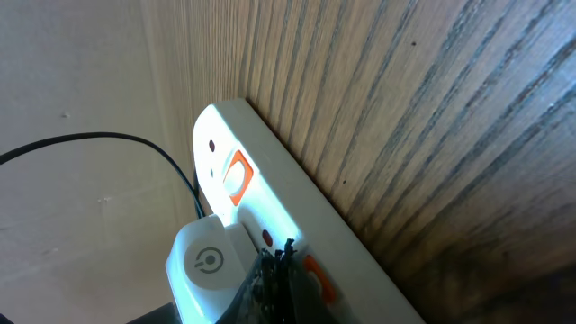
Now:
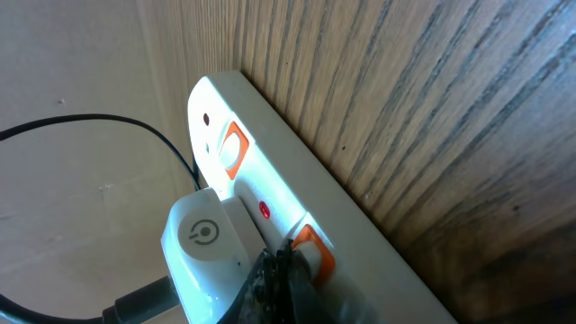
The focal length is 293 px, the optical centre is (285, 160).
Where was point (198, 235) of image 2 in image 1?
[203, 263]
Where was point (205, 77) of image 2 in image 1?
[212, 105]
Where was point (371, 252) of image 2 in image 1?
[369, 285]
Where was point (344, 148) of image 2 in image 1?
[344, 182]
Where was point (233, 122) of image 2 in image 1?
[238, 151]
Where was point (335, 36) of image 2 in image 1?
[338, 79]
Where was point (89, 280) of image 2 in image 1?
[83, 293]
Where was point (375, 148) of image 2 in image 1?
[375, 186]
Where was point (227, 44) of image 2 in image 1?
[233, 73]
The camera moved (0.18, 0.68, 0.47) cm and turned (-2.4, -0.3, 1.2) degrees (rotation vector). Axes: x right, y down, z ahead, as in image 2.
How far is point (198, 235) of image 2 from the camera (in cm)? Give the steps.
Match in image 1: (203, 263)
Lens distortion: small
Without the rotation = (203, 263) rotated by (2.4, 0.3, -1.2) degrees = (208, 251)
Parallax in y = 251 − 235 = 16 px
Pixels from centre = 251 − 160 = 91 px
Depth = (focal length × move down − pixels from centre × move ahead) / parallax = (293 × 0.68 − 91 × 0.47) / 16 = (199.24 − 42.77) / 16 = 156.47 / 16 = 9.8 cm
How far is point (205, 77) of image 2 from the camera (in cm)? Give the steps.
Match in image 1: (212, 105)
Lens distortion: small
Without the rotation = (212, 105) rotated by (2.4, 0.3, -1.2) degrees = (212, 94)
Parallax in y = 94 − 77 = 17 px
Pixels from centre = 94 − 160 = -66 px
Depth = (focal length × move down − pixels from centre × move ahead) / parallax = (293 × 0.68 − (-66) × 0.47) / 17 = (199.24 − (-31.02)) / 17 = 230.26 / 17 = 13.5 cm
